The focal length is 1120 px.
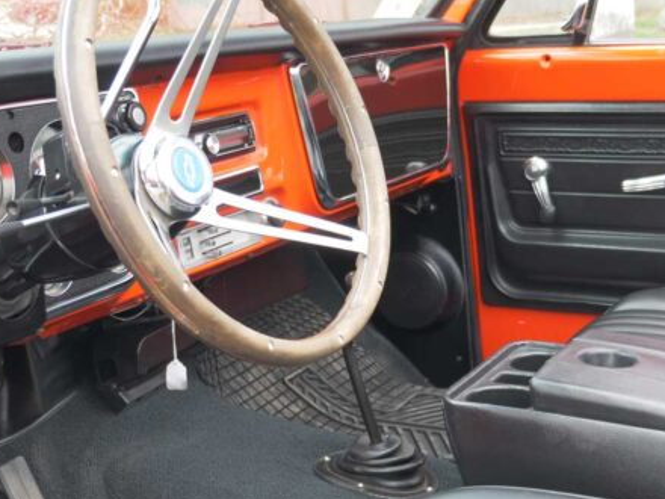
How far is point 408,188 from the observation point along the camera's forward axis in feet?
8.23

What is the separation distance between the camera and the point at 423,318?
2722mm

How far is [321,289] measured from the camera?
2.67 metres

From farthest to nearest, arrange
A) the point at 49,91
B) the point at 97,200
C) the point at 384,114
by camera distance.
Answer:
1. the point at 384,114
2. the point at 49,91
3. the point at 97,200

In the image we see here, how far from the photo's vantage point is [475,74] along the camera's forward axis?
8.56 ft

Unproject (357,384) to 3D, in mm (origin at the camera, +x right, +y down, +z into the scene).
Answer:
(51, 276, 2262)

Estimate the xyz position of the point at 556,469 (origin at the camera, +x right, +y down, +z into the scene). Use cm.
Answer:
(33, 32, 160)

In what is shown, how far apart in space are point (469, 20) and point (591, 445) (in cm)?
134

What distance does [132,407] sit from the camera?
2224 mm

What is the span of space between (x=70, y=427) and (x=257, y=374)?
48 cm

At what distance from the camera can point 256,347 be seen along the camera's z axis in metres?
1.20

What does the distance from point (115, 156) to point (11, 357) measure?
970 millimetres

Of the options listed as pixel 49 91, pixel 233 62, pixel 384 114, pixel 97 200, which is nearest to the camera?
pixel 97 200

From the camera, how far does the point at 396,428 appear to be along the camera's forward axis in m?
2.40

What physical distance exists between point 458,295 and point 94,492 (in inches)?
40.7

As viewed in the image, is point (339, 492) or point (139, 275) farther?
point (339, 492)

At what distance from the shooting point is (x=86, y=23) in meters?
1.18

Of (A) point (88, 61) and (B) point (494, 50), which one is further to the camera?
(B) point (494, 50)

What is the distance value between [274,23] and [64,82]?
1050mm

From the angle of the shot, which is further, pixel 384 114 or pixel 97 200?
pixel 384 114

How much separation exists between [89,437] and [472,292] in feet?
3.33

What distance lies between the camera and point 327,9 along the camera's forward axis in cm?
238

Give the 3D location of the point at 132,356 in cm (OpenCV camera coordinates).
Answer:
(-39, 21, 221)
